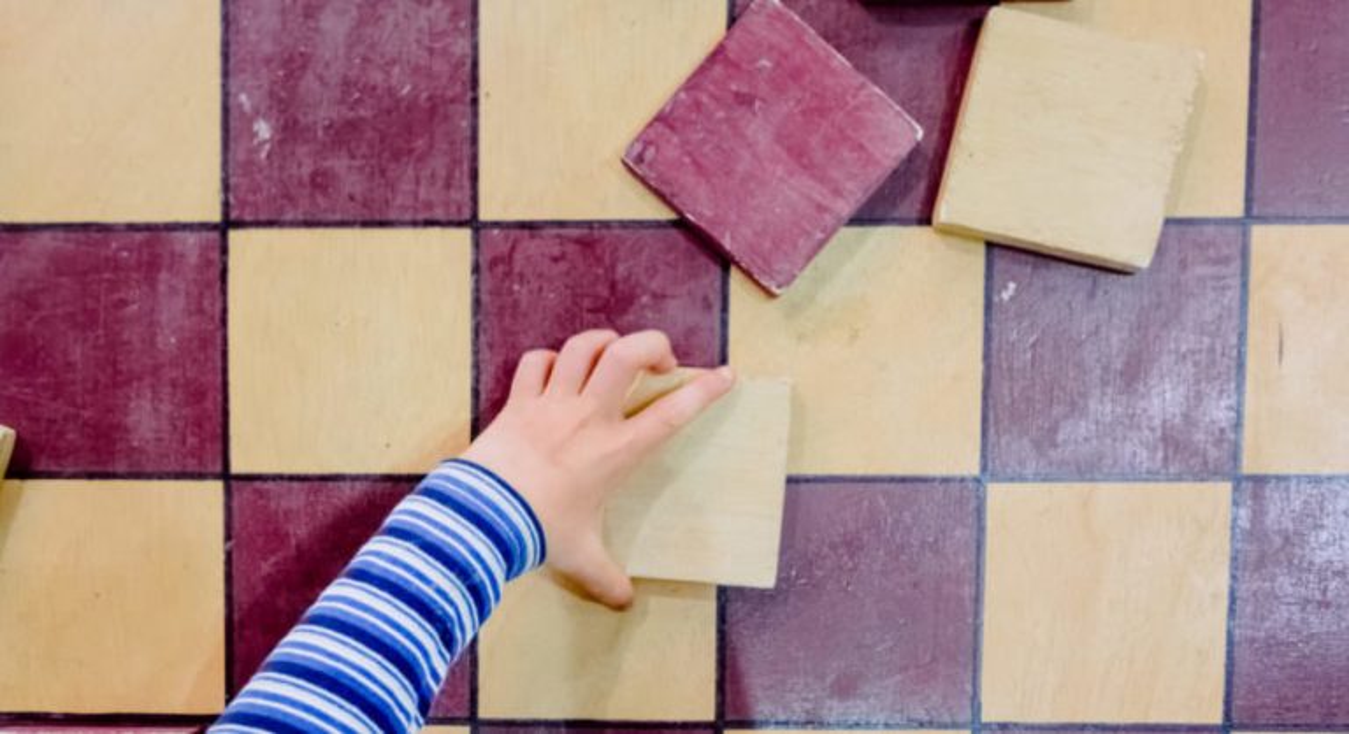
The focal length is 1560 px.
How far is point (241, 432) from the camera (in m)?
0.713
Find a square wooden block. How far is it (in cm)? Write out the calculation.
Position in the image: (1067, 141)
Endpoints: (979, 236), (1161, 46)
Size in pixels = √((1161 − 979)² + (236 − 46)²) = 263 px
Real size ≈ 11.5 cm
Depth = focal length × real size / size in pixels = 1560 × 11.5 / 263 = 68.2 cm
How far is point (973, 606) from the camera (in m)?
0.710
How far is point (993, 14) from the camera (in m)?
0.681
